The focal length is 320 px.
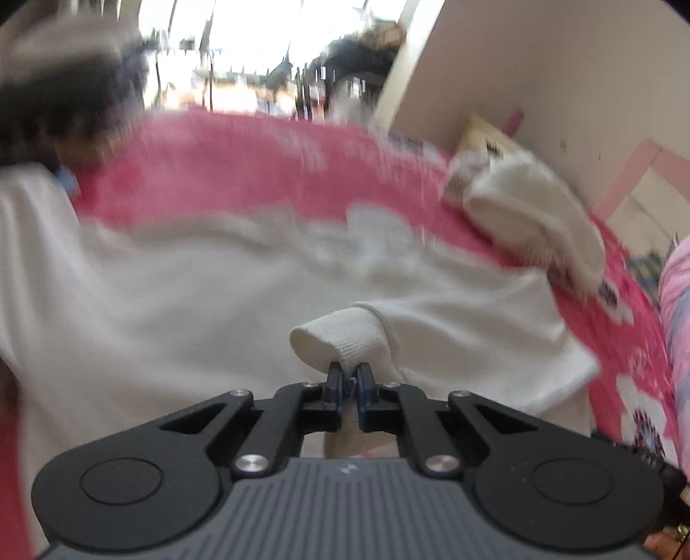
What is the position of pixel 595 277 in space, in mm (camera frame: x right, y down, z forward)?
(484, -34, 493)

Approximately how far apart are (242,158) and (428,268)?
1.046ft

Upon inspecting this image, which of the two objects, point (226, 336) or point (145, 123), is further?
point (145, 123)

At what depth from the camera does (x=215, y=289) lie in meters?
0.264

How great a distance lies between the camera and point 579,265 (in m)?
0.479

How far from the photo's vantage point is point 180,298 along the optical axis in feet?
0.802

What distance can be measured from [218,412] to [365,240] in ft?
1.062

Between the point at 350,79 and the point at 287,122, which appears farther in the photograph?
the point at 350,79

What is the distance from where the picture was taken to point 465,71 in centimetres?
130.0

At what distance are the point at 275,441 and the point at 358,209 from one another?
398 mm

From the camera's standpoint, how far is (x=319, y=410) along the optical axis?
95 millimetres

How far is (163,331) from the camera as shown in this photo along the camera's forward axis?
0.218 m

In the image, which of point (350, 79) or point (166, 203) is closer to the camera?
point (166, 203)

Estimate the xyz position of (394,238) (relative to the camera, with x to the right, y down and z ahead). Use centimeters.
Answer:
(6.0, -7.4, 41.4)

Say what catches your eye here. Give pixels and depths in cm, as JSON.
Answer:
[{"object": "pink flowered blanket", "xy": [259, 164], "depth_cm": 44.3}, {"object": "white knit garment", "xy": [207, 293], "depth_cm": 25.7}, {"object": "beige wall", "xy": [561, 78], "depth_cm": 118.1}]

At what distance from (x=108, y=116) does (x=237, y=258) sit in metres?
0.319

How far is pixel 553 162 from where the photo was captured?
1.366m

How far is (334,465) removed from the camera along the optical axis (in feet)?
0.198
